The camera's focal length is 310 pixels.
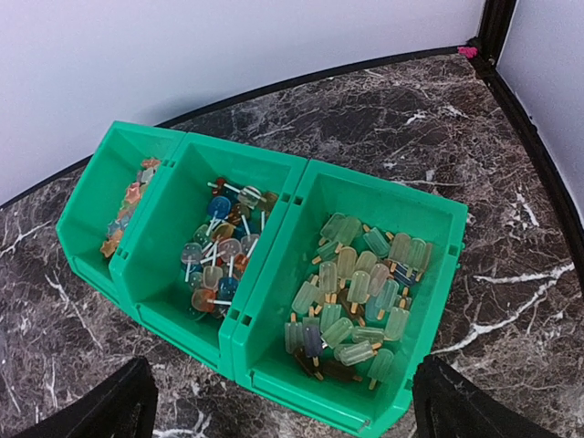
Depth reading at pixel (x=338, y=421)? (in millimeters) 196
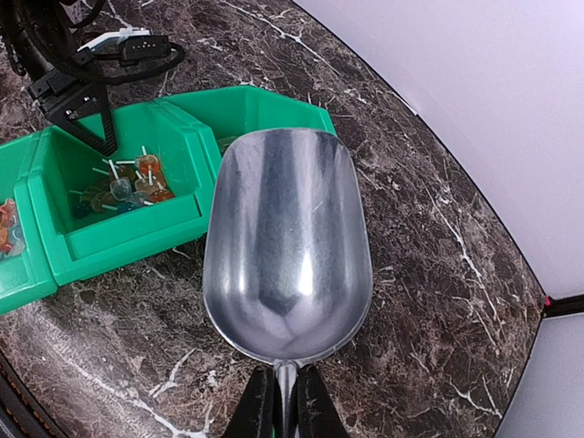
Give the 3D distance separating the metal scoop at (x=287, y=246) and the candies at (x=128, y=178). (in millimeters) 239
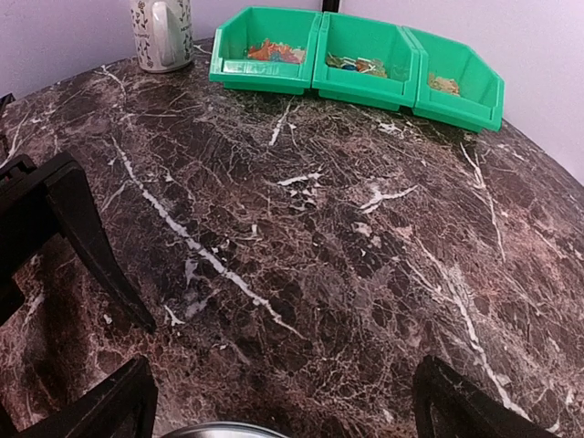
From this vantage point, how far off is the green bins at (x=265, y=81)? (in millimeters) 334
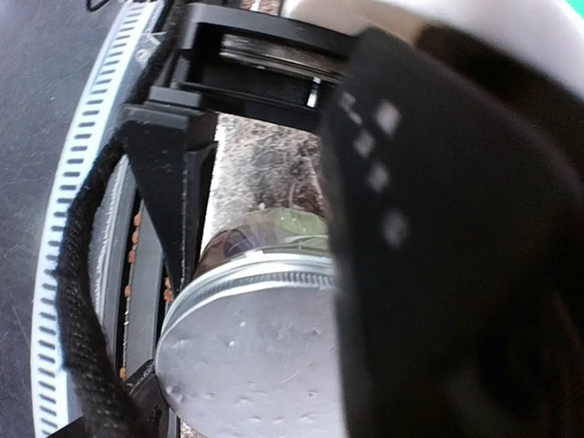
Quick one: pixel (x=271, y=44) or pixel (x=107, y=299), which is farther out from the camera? pixel (x=107, y=299)
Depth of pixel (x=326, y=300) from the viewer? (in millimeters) 81
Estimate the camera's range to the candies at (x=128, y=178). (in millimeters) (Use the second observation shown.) 283
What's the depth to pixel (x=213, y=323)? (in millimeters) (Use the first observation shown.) 277
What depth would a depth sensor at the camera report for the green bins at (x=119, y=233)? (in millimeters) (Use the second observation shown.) 176
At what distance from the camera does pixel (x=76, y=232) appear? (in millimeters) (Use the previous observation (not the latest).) 110
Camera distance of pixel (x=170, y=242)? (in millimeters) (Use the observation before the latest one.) 217
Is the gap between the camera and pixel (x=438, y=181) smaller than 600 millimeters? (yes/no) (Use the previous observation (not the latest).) yes
